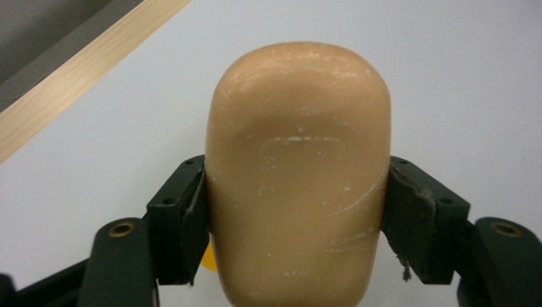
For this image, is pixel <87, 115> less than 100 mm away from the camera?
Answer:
Nope.
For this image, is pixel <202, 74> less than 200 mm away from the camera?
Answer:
Nope.
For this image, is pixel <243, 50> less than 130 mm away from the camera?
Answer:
Nope.
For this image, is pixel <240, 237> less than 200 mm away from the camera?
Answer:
Yep.
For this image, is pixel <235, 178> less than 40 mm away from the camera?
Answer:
Nope.
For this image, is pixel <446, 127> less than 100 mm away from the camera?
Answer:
Nope.
